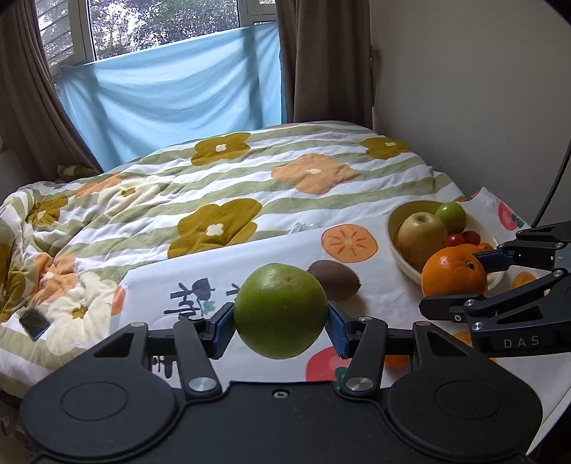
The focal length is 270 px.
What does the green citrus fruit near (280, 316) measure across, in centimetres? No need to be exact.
4 centimetres.

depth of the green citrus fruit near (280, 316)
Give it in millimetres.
118 millimetres.

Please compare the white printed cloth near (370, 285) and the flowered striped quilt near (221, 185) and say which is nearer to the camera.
The white printed cloth.

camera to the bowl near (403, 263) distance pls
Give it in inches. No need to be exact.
12 inches.

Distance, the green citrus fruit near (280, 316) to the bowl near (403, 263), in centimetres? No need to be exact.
24 centimetres.

